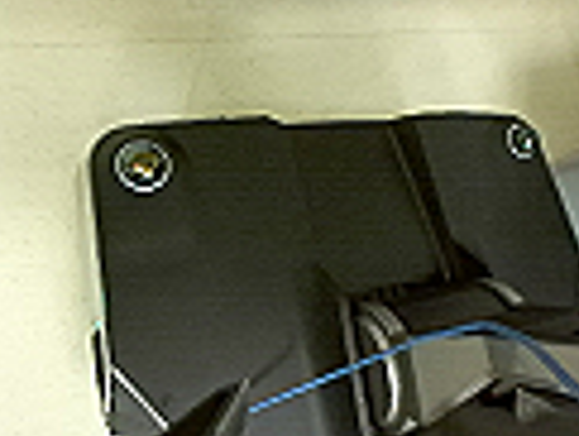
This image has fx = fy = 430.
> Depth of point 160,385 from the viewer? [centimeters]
41.0cm
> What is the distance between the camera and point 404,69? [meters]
0.938m
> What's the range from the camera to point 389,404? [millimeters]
388mm
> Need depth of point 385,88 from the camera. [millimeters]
914mm
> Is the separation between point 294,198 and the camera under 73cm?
yes
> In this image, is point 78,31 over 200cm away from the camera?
no
